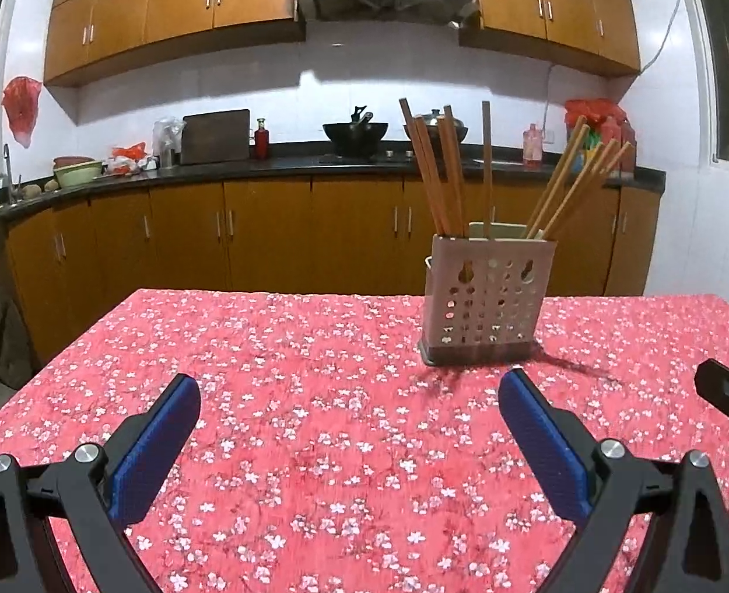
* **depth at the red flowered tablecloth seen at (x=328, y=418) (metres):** 0.31
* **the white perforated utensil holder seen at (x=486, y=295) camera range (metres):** 0.35
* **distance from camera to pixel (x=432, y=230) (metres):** 1.51
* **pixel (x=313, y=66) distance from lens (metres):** 1.68
